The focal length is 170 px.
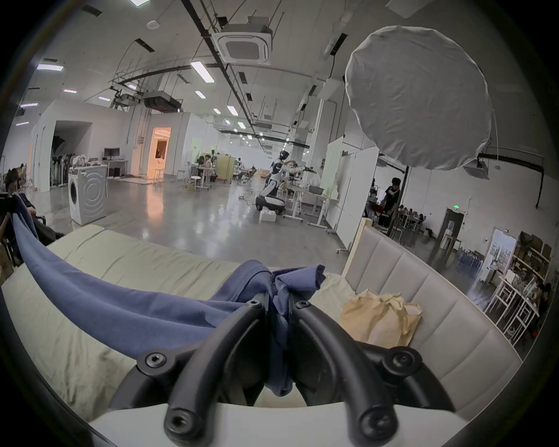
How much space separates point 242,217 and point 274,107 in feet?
19.317

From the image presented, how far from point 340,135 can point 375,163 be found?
13.058ft

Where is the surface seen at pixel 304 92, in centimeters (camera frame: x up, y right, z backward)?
(511.2, 96.0, -504.7)

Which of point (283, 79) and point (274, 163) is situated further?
point (283, 79)

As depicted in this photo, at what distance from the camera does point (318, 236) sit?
309.5 cm

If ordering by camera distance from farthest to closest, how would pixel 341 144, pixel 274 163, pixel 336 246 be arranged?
pixel 274 163 → pixel 341 144 → pixel 336 246

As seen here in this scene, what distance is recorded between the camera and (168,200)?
11.029 feet

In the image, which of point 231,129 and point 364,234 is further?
point 231,129

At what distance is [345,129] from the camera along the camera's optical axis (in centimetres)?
540.3

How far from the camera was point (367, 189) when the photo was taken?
2220mm

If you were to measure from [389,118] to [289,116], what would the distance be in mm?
7335

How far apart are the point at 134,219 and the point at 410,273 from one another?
3283mm

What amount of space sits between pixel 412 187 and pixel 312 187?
6132mm

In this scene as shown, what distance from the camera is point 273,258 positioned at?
199.7 cm

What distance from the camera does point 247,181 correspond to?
681.2 cm

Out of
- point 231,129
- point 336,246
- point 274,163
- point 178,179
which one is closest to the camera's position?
point 336,246

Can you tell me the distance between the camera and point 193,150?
5.915 m

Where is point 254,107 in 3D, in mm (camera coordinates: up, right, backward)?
(5346, -1152, -6360)

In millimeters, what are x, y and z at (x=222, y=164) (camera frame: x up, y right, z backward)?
(2497, -2388, -6422)

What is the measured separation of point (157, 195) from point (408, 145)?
4866mm

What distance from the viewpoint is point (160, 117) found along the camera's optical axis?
4.833 m

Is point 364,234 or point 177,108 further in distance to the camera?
point 177,108

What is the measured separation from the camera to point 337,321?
588 mm
